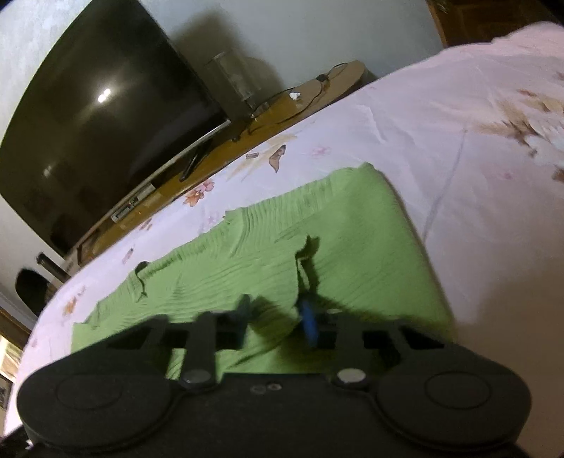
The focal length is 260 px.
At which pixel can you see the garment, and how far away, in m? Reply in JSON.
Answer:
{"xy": [282, 254], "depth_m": 0.176}

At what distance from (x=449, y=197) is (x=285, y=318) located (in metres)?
0.14

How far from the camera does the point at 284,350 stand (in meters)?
0.13

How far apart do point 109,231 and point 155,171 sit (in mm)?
365

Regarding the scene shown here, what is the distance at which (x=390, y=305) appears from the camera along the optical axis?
13.0cm

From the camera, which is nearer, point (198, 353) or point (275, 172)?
point (198, 353)

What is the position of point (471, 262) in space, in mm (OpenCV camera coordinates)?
(113, 14, 120)

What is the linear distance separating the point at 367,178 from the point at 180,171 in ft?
2.62

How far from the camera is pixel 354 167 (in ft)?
0.70

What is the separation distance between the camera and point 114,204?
0.90 metres

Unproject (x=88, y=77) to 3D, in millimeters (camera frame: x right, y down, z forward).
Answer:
(-604, -523, 561)

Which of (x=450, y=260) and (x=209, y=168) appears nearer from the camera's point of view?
(x=450, y=260)

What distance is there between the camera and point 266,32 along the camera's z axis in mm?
743

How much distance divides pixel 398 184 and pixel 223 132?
768 mm

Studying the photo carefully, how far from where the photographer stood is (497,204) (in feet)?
0.42

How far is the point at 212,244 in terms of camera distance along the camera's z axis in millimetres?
263

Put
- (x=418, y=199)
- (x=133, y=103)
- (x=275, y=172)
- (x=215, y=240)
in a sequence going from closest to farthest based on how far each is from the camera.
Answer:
1. (x=418, y=199)
2. (x=215, y=240)
3. (x=275, y=172)
4. (x=133, y=103)

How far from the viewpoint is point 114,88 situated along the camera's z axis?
61.3cm
